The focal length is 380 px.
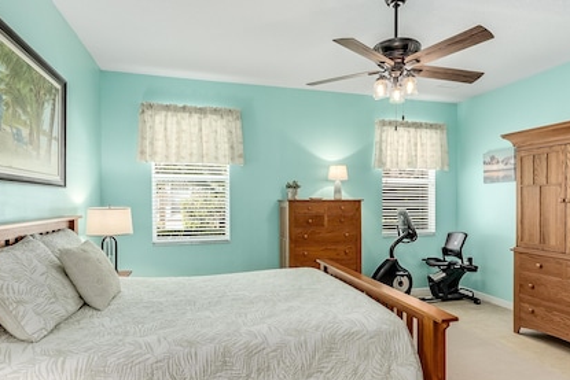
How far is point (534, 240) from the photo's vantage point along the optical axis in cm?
362

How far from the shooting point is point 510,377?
2.75 m

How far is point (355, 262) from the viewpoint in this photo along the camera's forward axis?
4416mm

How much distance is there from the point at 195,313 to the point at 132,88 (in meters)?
3.25

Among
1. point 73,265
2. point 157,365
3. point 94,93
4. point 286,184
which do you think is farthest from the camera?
point 286,184

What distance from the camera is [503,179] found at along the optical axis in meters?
4.67

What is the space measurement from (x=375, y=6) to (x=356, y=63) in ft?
3.82

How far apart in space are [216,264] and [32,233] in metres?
2.44

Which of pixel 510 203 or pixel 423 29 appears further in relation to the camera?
pixel 510 203

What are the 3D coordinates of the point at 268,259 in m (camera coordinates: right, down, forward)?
(-0.20, 0.89, 4.71)

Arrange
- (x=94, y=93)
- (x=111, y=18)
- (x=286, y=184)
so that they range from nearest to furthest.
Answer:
1. (x=111, y=18)
2. (x=94, y=93)
3. (x=286, y=184)

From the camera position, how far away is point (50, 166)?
2743 mm

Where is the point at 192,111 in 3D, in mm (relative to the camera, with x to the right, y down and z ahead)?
(-1059, -898, 4454)

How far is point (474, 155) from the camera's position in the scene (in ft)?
16.9

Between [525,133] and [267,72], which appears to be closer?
[525,133]

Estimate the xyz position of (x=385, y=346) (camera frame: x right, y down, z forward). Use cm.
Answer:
(49, 76, 177)

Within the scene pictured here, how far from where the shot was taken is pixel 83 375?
1.47 meters

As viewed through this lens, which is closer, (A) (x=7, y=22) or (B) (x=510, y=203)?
(A) (x=7, y=22)

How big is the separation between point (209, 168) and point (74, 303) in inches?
109

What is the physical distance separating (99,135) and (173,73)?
107cm

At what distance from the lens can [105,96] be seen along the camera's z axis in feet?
14.2

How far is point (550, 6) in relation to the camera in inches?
109

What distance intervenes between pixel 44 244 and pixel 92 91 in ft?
7.60
